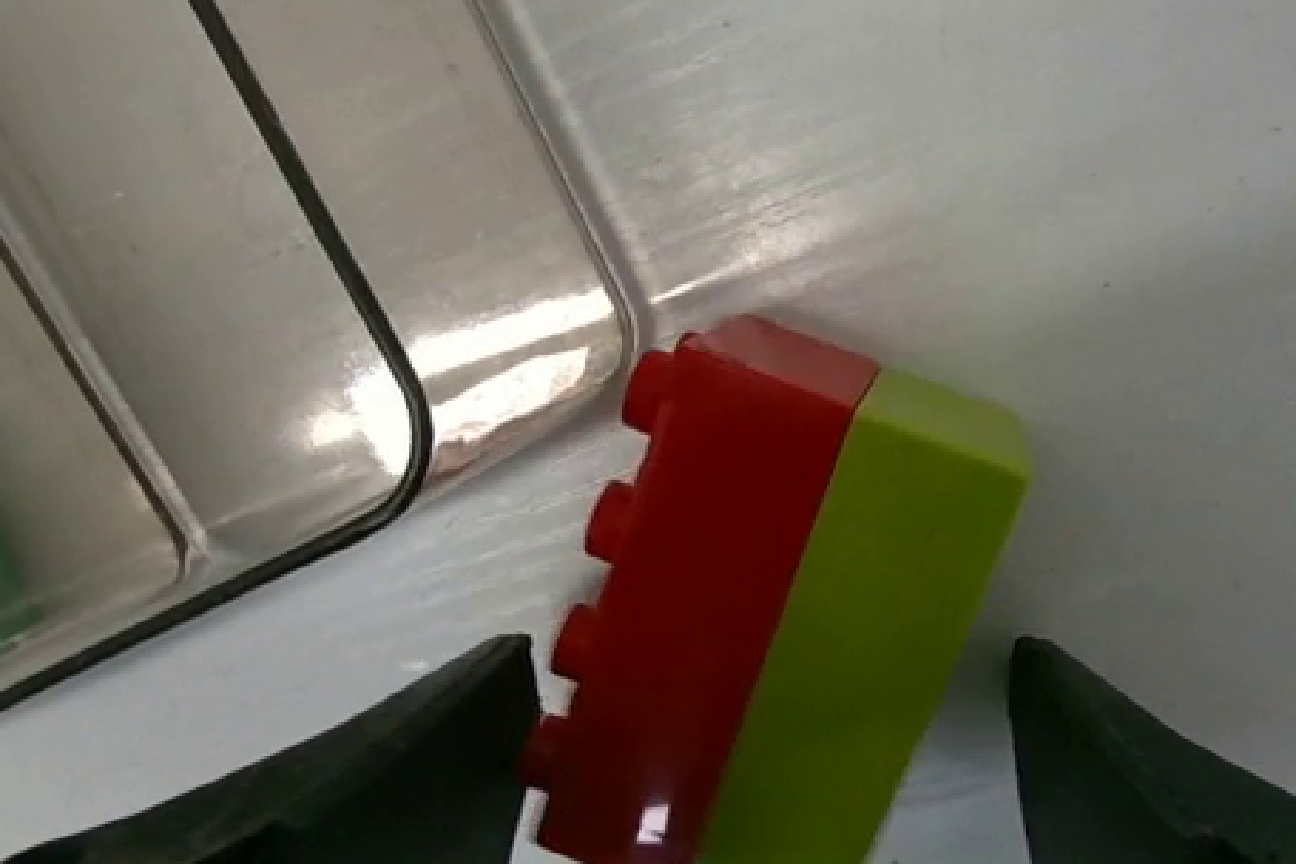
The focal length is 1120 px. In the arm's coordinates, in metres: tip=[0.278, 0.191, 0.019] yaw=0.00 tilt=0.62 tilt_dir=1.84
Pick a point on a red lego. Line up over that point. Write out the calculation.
Red lego: pixel (689, 621)
Spot straight below the gripper: (768, 669)
Gap right in the picture ≈ -0.003 m
Gap up in the picture ≈ 0.016 m
Picture right, in the arm's axes = (cos(yaw), sin(yaw)) = (cos(0.00), sin(0.00)) = (1.000, 0.000)
Picture up, in the arm's axes = (-sin(yaw), cos(yaw)) = (0.000, 1.000)
Move = gap right * picture right + gap up * picture up = -0.003 * (1.000, 0.000) + 0.016 * (0.000, 1.000) = (-0.003, 0.016) m
New position = tip + move = (0.278, 0.191) + (-0.003, 0.016) = (0.275, 0.207) m
Length of the move = sqrt((-0.003)^2 + 0.016^2) = 0.016 m
Lined up already (within 0.02 m)? 0.016 < 0.02, so yes
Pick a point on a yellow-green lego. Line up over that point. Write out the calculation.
Yellow-green lego: pixel (873, 649)
Spot straight below the gripper: (768, 669)
Gap right in the picture ≈ 0.017 m
Gap up in the picture ≈ 0.014 m
Picture right, in the arm's axes = (cos(yaw), sin(yaw)) = (cos(0.00), sin(0.00)) = (1.000, 0.000)
Picture up, in the arm's axes = (-sin(yaw), cos(yaw)) = (0.000, 1.000)
Move = gap right * picture right + gap up * picture up = 0.017 * (1.000, 0.000) + 0.014 * (0.000, 1.000) = (0.017, 0.014) m
New position = tip + move = (0.278, 0.191) + (0.017, 0.014) = (0.295, 0.205) m
Length of the move = sqrt(0.017^2 + 0.014^2) = 0.022 m
Lined up already (within 0.02 m)? 0.022 >= 0.02, so no
